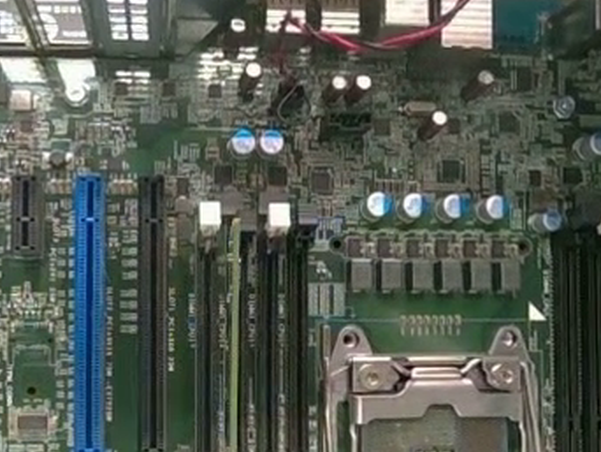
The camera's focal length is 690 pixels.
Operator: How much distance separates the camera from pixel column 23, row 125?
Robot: Roughly 8.9 inches from the viewpoint.
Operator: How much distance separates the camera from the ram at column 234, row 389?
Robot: Roughly 8.9 inches from the viewpoint.
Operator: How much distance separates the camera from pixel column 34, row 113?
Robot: Roughly 9.0 inches from the viewpoint.
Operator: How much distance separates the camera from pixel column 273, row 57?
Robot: Roughly 9.7 inches from the viewpoint.
